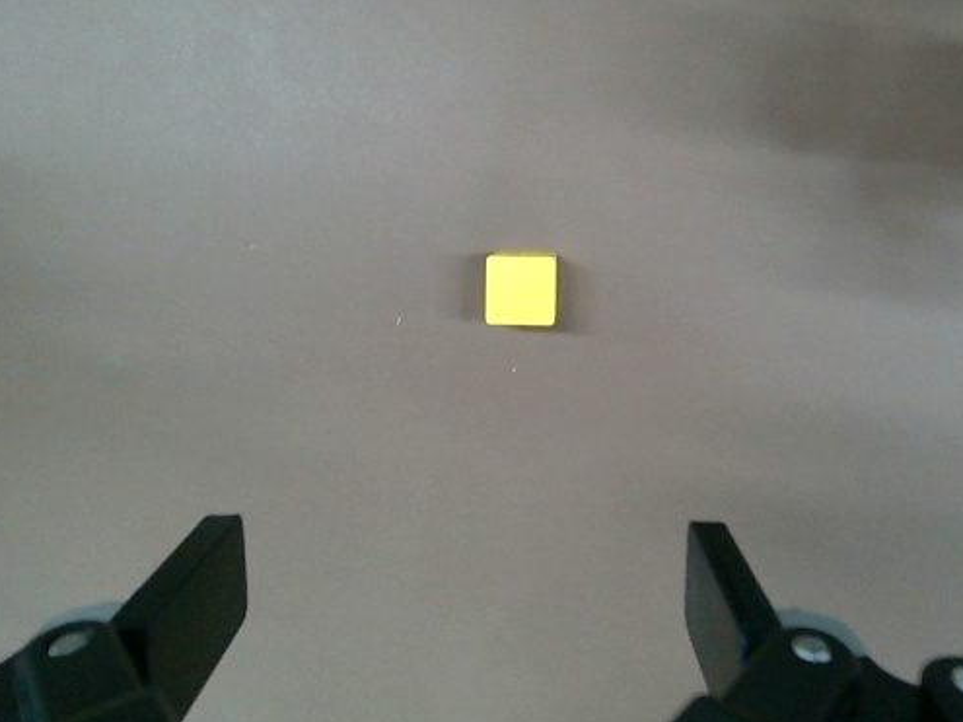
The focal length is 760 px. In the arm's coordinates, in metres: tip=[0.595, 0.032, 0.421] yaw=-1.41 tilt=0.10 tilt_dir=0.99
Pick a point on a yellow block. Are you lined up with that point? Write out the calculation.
Yellow block: at (520, 292)
Where the gripper would land: (541, 323)
Gap right in the picture ~ -0.015 m
Gap up in the picture ~ 0.022 m
Picture right, in the arm's axes = (cos(yaw), sin(yaw)) = (cos(-1.41), sin(-1.41)) = (0.160, -0.987)
Picture up, in the arm's axes = (-sin(yaw), cos(yaw)) = (0.987, 0.160)
Move = gap right * picture right + gap up * picture up = -0.015 * (0.160, -0.987) + 0.022 * (0.987, 0.160) = (0.019, 0.018) m
New position = tip + move = (0.595, 0.032) + (0.019, 0.018) = (0.614, 0.050) m
Distance to move = sqrt(0.019**2 + 0.018**2) = 0.026 m
Lined up (within 0.02 m)? 0.026 >= 0.02, so no
